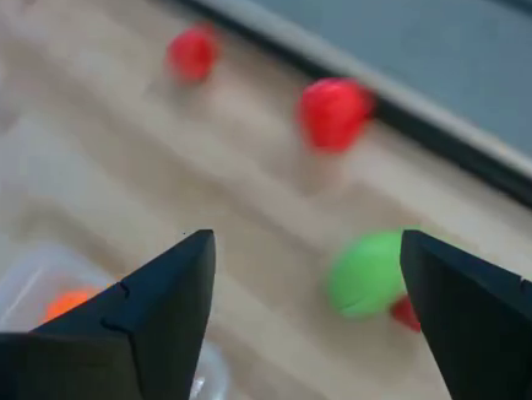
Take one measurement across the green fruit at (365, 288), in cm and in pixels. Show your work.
Real span ≈ 5.5 cm
Endpoints: (362, 238), (367, 316)
Apparent span = √((367 - 362)² + (316 - 238)²) = 78 px
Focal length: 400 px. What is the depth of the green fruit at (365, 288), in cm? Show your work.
Distance from the camera = focal length · real span / apparent span = 400 · 5.5 / 78 = 28.2 cm
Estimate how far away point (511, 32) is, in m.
1.359
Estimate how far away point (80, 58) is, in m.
0.411
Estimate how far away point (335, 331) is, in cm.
30.8
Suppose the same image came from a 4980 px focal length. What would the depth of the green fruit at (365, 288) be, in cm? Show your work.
Distance from the camera = focal length · real span / apparent span = 4980 · 5.5 / 78 = 351.2 cm
